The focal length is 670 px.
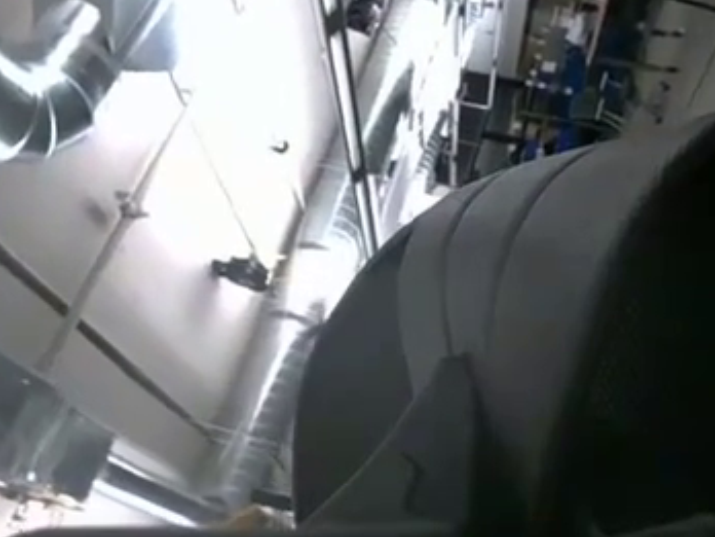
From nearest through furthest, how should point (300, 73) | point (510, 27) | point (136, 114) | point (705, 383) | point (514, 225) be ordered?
point (514, 225) → point (705, 383) → point (136, 114) → point (300, 73) → point (510, 27)

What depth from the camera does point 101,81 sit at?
6.527ft

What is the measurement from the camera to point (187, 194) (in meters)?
3.013

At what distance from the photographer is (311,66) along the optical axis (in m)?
3.742

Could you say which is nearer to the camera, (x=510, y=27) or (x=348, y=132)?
(x=348, y=132)

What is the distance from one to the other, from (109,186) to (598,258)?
8.932 ft

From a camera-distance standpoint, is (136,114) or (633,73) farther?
(633,73)

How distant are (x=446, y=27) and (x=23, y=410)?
357.8 cm

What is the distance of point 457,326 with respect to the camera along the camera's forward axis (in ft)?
0.340

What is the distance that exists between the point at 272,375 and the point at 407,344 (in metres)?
3.580

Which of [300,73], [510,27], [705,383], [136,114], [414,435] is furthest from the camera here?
[510,27]

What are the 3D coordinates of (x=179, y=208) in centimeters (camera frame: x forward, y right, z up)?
(299.0, -76.2, 25.9)

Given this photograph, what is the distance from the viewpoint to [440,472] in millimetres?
67

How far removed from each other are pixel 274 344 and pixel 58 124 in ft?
6.728

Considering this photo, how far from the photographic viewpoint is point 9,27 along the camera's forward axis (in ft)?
6.856

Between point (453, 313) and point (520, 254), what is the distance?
17 millimetres

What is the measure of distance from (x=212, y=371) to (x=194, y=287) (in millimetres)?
508

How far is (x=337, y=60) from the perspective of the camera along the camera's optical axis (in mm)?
3522

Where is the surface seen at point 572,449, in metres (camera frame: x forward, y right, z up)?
(0.071, 0.023, -0.020)

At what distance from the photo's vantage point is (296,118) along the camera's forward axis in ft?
12.188

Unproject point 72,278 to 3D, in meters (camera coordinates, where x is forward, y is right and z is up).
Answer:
(2.521, -1.020, -0.037)

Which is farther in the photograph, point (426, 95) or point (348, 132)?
point (426, 95)

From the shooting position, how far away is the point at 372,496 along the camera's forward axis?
63 millimetres
